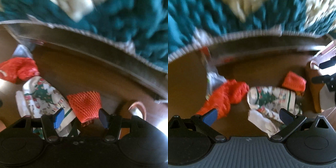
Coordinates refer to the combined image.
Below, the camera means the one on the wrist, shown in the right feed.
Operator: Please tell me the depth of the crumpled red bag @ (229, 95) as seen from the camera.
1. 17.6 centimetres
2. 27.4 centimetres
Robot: 2. 27.4 centimetres
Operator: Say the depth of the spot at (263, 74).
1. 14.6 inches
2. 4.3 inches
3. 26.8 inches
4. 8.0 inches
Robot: 1. 14.6 inches
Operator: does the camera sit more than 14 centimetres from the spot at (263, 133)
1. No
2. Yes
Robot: 2. Yes
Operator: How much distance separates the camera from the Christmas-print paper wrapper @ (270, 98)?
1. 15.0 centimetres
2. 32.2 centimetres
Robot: 2. 32.2 centimetres
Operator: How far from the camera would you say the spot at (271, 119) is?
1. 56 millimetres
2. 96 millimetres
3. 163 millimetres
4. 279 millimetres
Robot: 4. 279 millimetres
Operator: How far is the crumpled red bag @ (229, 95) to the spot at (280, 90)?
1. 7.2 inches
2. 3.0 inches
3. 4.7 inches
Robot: 1. 7.2 inches
